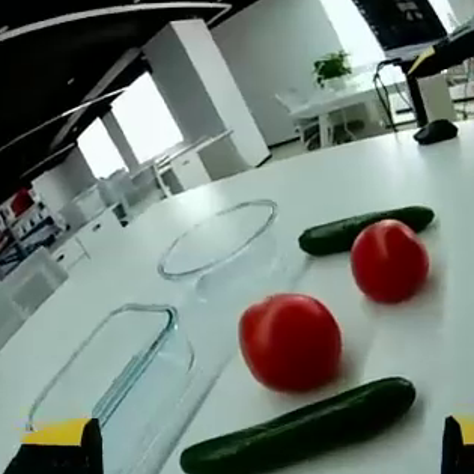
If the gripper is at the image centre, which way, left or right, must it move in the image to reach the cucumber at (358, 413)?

right

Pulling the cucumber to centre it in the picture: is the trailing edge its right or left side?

right

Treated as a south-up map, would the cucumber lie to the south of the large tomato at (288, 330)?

no

